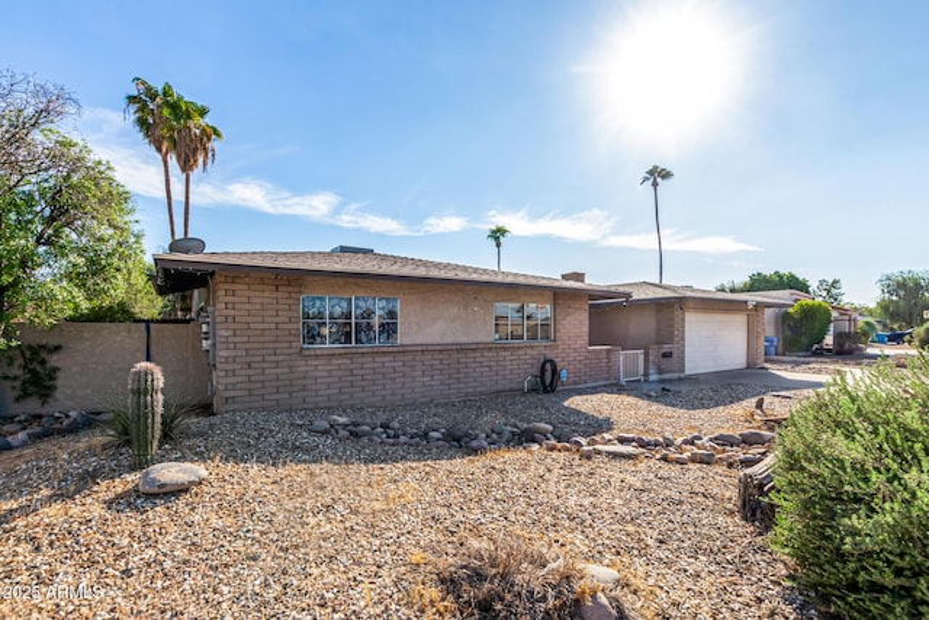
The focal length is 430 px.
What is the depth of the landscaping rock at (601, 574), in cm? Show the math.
Edge pixels: (582, 570), (620, 579)
True size ≈ 27.1 cm
Apparent size = sqrt((620 - 582)^2 + (579 - 570)^2) = 39 px
Depth = focal length * true size / apparent size = 430 * 27.1 / 39 = 298.8 cm
